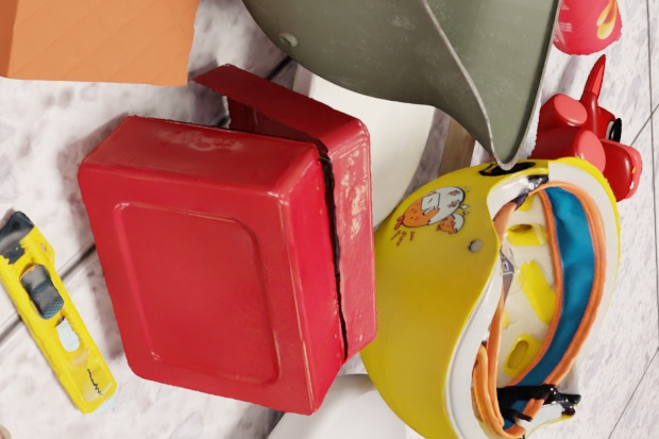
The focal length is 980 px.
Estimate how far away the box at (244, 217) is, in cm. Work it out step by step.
Edge pixels: (227, 64), (227, 397)
Real size ≈ 18.2 cm
Size in pixels = 397 - 64 = 333 px
Depth = focal length × real size / size in pixels = 980 × 18.2 / 333 = 53.6 cm
